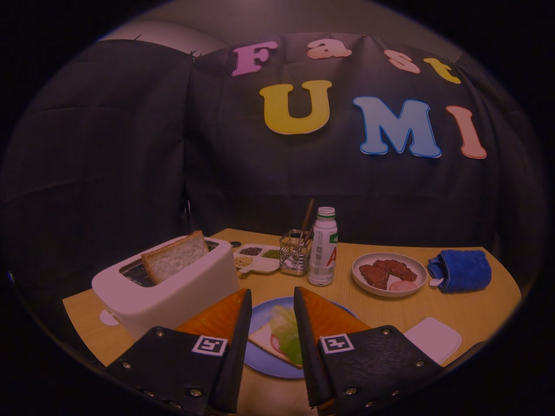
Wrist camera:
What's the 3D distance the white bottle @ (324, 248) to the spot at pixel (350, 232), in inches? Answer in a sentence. They're about 14.7 inches apart.
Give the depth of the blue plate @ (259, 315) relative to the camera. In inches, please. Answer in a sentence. The camera is 10.4 inches from the blue plate @ (259, 315).
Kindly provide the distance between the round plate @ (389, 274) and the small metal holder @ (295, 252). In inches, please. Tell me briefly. 9.9 inches
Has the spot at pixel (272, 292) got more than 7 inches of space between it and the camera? Yes.
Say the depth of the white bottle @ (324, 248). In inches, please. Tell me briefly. Approximately 14.1 inches.
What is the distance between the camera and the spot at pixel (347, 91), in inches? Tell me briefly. 23.3 inches from the camera.
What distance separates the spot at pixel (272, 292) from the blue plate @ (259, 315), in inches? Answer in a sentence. I get 3.8 inches.
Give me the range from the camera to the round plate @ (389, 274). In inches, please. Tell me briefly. About 14.7 inches from the camera.
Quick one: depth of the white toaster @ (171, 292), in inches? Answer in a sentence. It's roughly 5.9 inches from the lens.
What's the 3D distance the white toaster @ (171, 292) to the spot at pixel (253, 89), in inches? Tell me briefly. Around 37.7 inches, point to point.
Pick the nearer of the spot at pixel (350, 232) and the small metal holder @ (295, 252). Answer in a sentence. The small metal holder @ (295, 252) is in front.
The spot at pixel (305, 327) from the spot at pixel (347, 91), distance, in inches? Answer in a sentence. The distance is about 34.2 inches.
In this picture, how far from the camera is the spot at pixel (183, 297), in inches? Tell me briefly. 6.3 inches from the camera.
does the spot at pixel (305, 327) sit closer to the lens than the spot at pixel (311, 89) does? Yes.
